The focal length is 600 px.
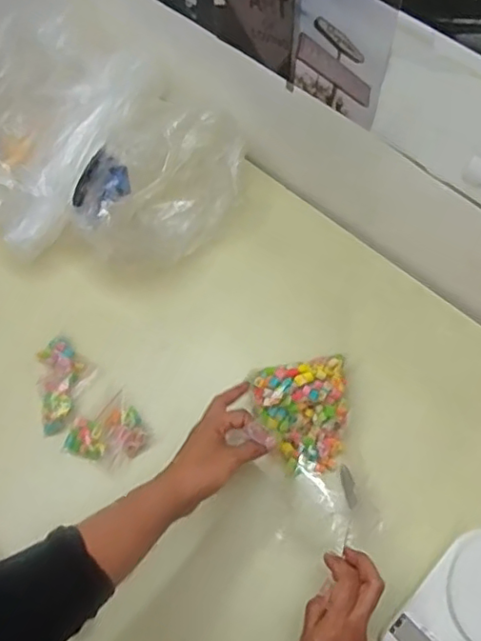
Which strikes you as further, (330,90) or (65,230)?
(65,230)

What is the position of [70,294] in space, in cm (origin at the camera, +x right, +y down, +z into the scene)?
(-22.1, -3.6, 79.3)

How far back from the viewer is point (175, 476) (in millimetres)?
570

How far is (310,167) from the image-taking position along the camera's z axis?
81.8 centimetres

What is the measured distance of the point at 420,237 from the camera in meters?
0.791

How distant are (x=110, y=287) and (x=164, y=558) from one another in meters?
0.328

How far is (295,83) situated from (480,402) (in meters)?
0.459

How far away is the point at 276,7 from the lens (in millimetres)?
639

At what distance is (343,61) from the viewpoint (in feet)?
2.058

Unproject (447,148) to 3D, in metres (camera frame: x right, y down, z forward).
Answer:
(0.221, -0.185, 0.622)

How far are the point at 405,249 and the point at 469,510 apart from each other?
0.344 meters

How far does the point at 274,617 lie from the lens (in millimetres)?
619

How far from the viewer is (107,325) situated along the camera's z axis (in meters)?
0.775

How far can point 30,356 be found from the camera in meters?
0.779

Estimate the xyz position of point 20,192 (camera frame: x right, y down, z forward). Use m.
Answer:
(-0.286, -0.169, 0.791)

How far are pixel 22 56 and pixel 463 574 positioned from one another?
85.5 cm

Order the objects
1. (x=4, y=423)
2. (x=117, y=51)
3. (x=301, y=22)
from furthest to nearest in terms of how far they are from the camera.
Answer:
(x=117, y=51) > (x=4, y=423) > (x=301, y=22)

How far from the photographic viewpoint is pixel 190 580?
25.93 inches

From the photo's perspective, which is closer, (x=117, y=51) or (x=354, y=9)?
(x=354, y=9)

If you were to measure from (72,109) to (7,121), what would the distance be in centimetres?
9.0

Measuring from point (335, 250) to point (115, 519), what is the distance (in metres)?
0.486

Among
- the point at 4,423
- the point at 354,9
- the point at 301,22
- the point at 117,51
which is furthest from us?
the point at 117,51

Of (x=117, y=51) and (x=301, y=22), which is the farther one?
(x=117, y=51)
